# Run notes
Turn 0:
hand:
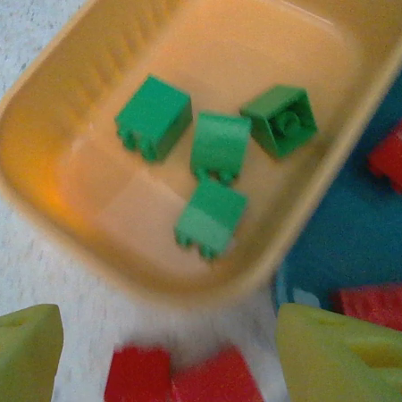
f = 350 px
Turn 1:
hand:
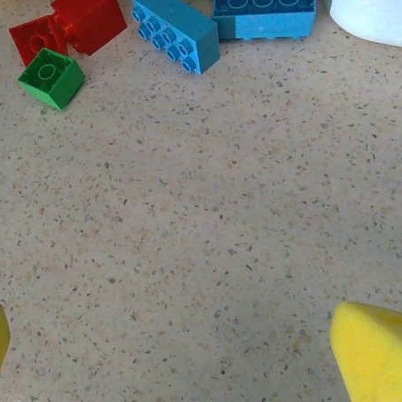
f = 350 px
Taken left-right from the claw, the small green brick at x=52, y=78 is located 78 millimetres to the left.
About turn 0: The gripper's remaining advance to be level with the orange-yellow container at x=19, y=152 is 120 millimetres.
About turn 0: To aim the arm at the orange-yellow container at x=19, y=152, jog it 84 millimetres to the left and 4 millimetres up.
